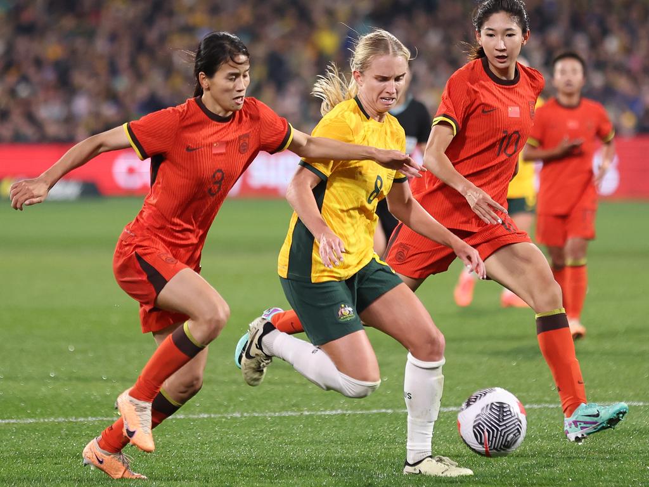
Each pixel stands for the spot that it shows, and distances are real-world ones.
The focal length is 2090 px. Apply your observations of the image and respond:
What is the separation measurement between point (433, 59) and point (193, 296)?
44.9m

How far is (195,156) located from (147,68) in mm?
45571

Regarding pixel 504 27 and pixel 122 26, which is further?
pixel 122 26

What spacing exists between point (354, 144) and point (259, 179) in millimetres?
37657

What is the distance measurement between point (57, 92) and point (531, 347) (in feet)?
125

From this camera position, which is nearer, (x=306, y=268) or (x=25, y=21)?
(x=306, y=268)

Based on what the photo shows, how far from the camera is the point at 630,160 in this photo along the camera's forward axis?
44969 mm

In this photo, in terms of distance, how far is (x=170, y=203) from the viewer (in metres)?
9.84

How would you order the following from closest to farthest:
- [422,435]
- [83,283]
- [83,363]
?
[422,435] → [83,363] → [83,283]

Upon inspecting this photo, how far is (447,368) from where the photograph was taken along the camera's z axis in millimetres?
15336

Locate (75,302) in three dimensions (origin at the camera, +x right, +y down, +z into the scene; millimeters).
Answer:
(-2659, 633, 22297)

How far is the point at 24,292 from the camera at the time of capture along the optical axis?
934 inches

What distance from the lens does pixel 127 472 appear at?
31.7ft

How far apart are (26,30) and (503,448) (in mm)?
47718

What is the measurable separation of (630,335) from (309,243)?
8544 mm

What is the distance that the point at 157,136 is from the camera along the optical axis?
958cm

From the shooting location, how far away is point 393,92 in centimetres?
1001

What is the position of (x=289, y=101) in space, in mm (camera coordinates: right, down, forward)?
(-884, -3559, 52406)

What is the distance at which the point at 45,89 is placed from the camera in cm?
5406

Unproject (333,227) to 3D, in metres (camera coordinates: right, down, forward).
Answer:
(0.04, -0.07, 10.00)

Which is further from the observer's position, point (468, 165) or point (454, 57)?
point (454, 57)

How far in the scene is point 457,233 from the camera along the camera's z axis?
38.4ft

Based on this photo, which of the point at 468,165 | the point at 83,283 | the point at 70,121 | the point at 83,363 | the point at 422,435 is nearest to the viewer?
the point at 422,435
